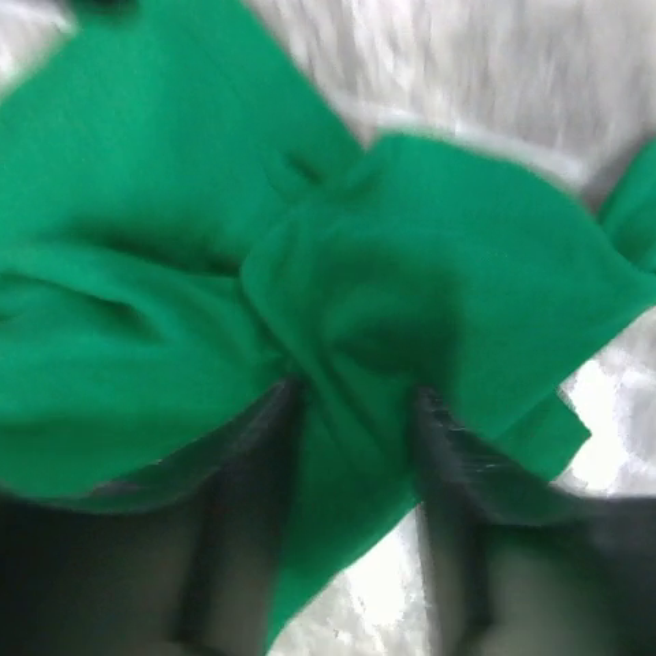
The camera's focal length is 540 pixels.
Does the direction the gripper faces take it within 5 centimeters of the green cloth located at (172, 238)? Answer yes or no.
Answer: no
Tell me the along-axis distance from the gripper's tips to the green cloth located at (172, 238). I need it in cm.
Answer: Looks like 5.9 centimeters.
